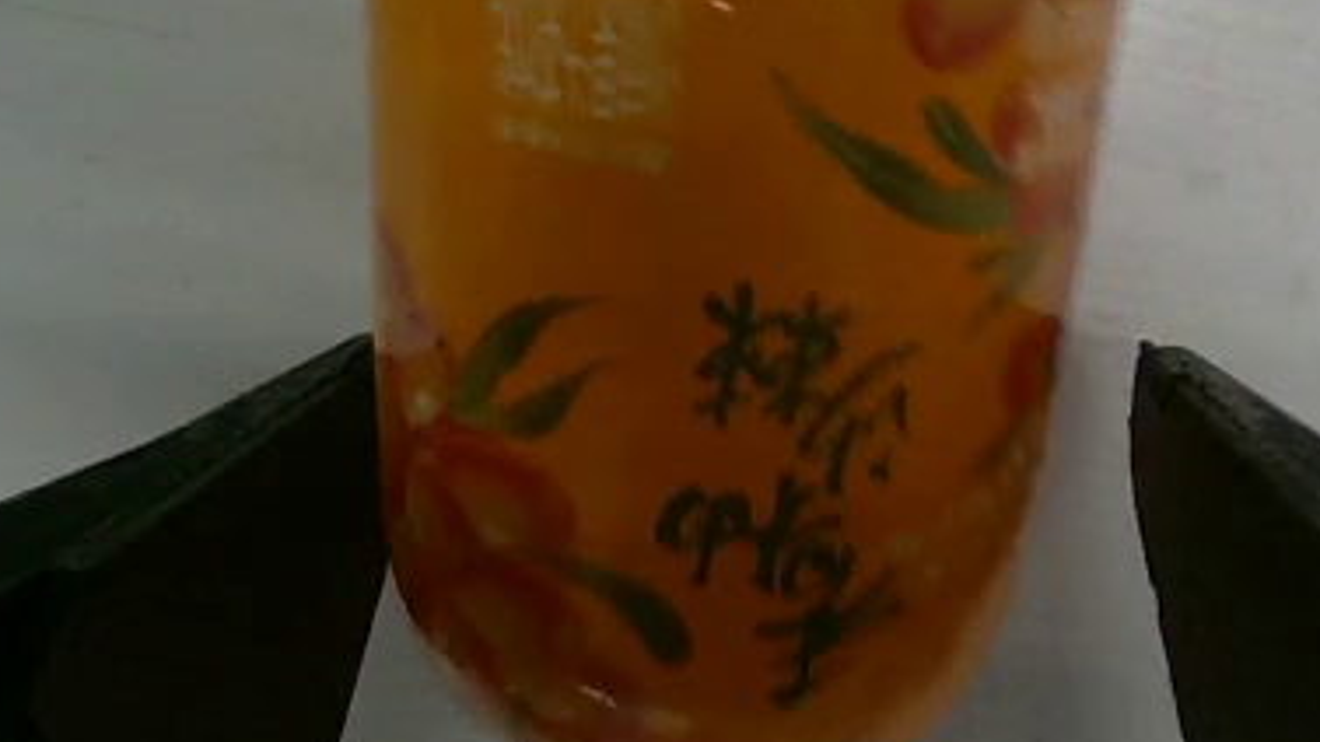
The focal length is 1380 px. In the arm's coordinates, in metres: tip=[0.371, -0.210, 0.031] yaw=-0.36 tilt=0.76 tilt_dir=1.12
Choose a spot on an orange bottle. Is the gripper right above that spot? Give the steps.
Orange bottle: pixel (719, 243)
Spot straight below the gripper: (764, 374)
Error right in the picture ≈ -0.005 m
Error up in the picture ≈ 0.022 m
Picture right, in the arm's axes = (cos(yaw), sin(yaw)) = (cos(-0.36), sin(-0.36)) = (0.936, -0.352)
Picture up, in the arm's axes = (-sin(yaw), cos(yaw)) = (0.352, 0.936)
Move = error right * picture right + error up * picture up = -0.005 * (0.936, -0.352) + 0.022 * (0.352, 0.936) = (0.003, 0.022) m
Target = tip + move = (0.371, -0.210) + (0.003, 0.022) = (0.374, -0.188) m
Distance to move = sqrt(0.003^2 + 0.022^2) = 0.022 m
Lined up (within 0.02 m)? 0.022 >= 0.02, so no
